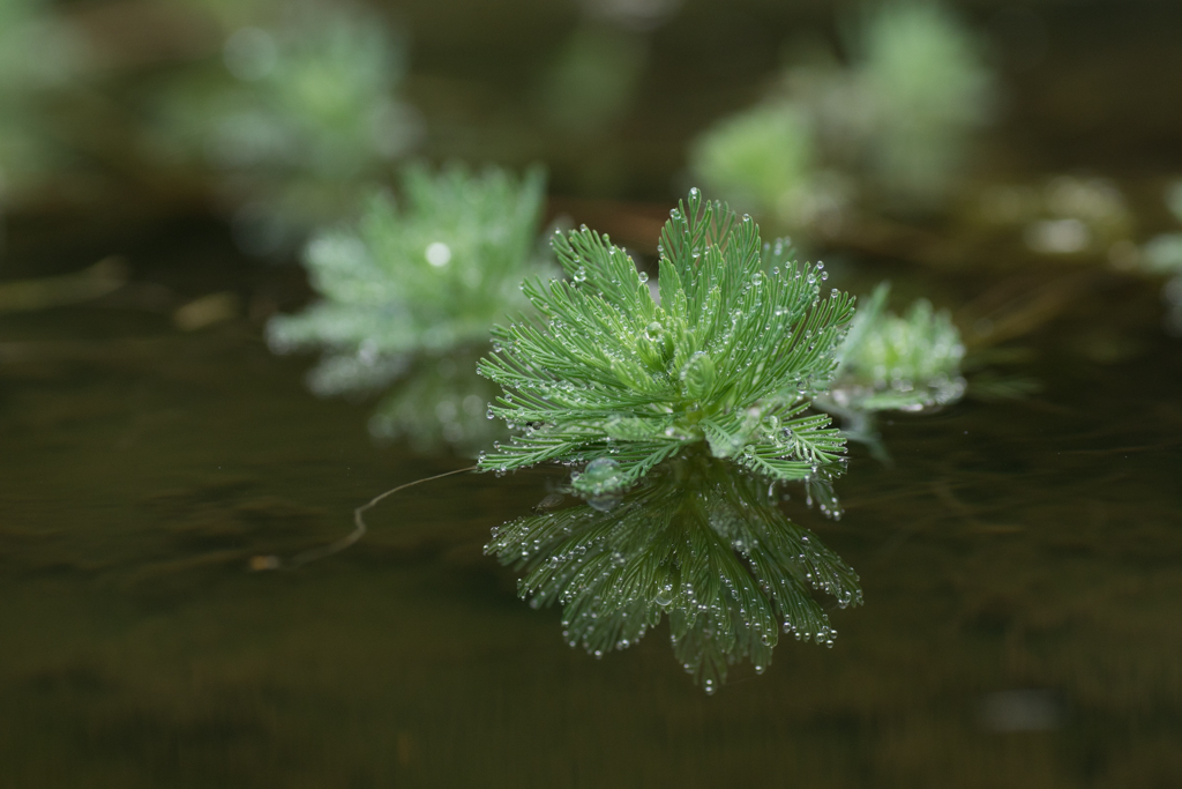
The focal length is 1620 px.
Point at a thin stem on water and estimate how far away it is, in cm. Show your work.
Position in the image: (344, 540)
Opposite edges: (256, 571), (474, 466)
Apparent span = sqrt((474 - 256)^2 + (571 - 466)^2) = 242 px
Actual span: about 3.3 cm
Depth = focal length * actual span / apparent span = 1620 * 3.3 / 242 = 22.1 cm
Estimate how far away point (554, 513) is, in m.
0.229
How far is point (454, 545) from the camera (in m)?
0.223
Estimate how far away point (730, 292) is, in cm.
22.4
